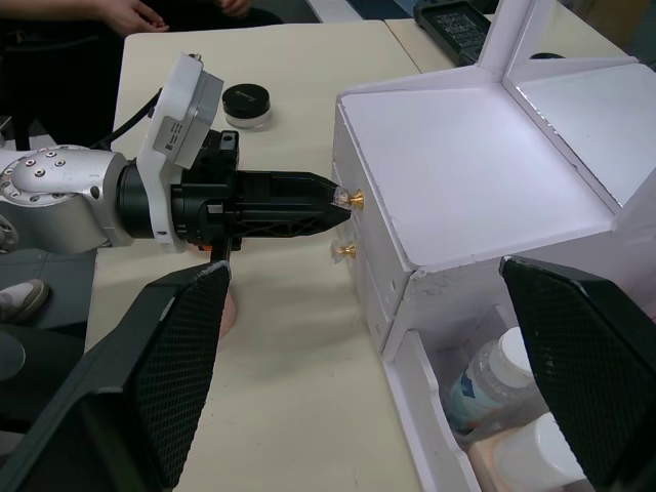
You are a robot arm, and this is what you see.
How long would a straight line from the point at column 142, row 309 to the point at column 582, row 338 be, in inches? 3.1 in.
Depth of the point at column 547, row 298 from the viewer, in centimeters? 8.3 cm.
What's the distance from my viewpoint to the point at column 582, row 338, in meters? 0.072 m.
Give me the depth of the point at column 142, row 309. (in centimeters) 6.9 cm.
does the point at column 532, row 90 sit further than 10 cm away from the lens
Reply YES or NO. YES.
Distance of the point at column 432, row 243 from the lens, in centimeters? 20.7 cm.
